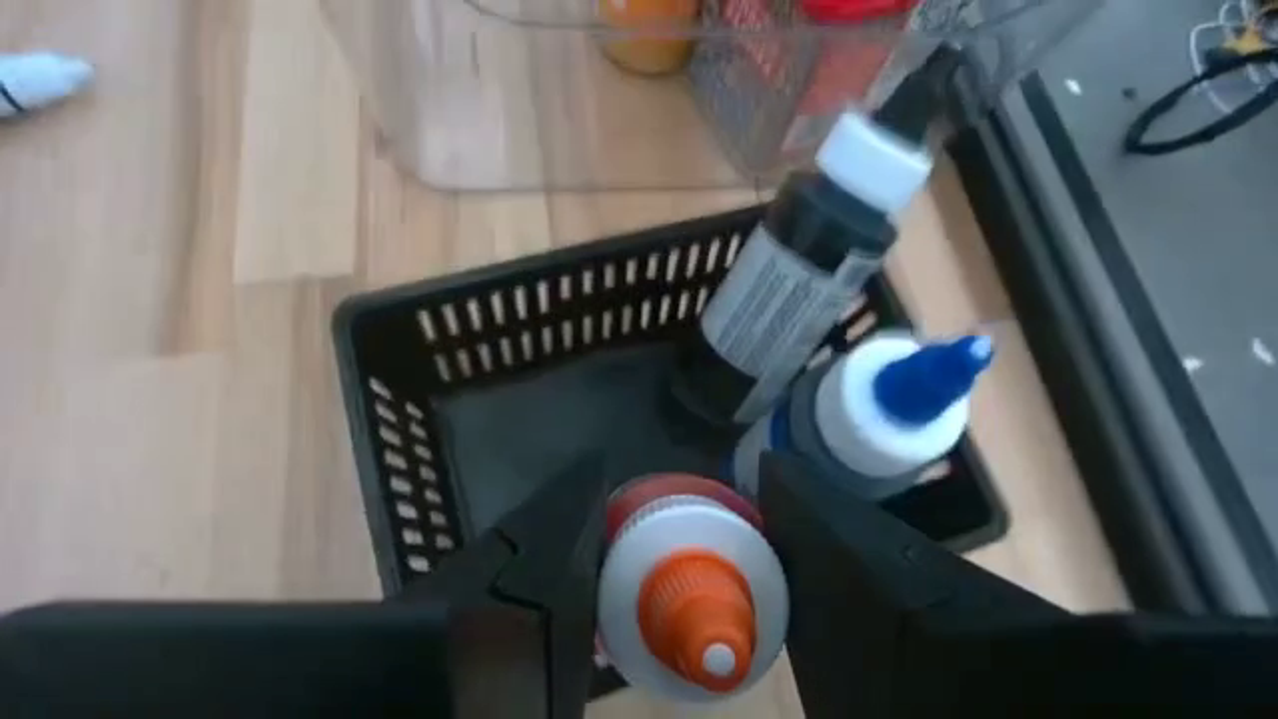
If a divider is placed between the blue nozzle near x=903, y=392 and the orange nozzle near x=679, y=592, on which side of it in the image does the blue nozzle near x=903, y=392 end up, left or right? -> right
Of the two ends of the x-interval covering the orange nozzle near x=679, y=592 and the white cap near x=875, y=164, which, right or left, is set by the orange nozzle near x=679, y=592? -> left
With view-space z negative in front of the camera, would the white cap near x=875, y=164 or the orange nozzle near x=679, y=592 have a z of greater magnitude? Answer the white cap near x=875, y=164 or the orange nozzle near x=679, y=592. -> the white cap
